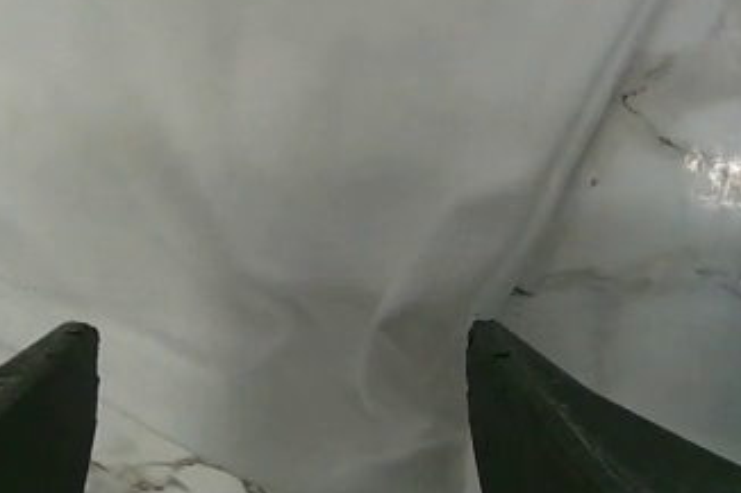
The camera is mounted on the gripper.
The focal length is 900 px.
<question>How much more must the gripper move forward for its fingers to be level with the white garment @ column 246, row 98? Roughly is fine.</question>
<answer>5 cm</answer>
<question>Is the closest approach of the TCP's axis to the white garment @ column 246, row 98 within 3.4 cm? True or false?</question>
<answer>True</answer>
